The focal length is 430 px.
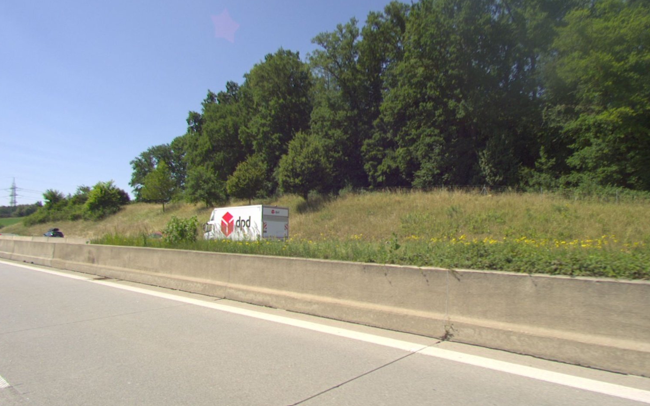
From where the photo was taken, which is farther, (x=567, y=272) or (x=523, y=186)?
(x=523, y=186)

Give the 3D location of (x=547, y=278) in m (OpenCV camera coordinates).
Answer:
(2.53, 0.84, 4.78)

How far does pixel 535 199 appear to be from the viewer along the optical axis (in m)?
34.0

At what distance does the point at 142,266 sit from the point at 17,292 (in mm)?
2720

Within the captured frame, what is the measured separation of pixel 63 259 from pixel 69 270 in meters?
1.03

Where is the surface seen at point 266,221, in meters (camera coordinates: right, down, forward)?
(-4.09, 1.26, 30.40)

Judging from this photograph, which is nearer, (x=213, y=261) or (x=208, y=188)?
(x=213, y=261)

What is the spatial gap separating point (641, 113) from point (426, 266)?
43.8 meters

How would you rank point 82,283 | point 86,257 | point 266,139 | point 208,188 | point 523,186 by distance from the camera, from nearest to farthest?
point 82,283
point 86,257
point 523,186
point 208,188
point 266,139

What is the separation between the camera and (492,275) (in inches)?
208

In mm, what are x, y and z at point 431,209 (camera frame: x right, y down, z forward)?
(9370, 577, 37536)

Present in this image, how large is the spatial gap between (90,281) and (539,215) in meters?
28.3

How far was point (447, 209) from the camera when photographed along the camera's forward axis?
36.8 meters

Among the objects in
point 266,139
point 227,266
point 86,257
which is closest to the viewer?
point 227,266

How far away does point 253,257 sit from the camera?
847 cm

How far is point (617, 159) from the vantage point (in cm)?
4167

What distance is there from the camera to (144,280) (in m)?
11.4

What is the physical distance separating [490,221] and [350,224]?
44.6ft

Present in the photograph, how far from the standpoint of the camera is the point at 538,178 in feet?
142

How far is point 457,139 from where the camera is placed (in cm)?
5345

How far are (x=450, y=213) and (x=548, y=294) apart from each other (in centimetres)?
3155

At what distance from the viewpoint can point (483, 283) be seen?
5.28m

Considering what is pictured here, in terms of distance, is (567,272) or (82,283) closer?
(567,272)
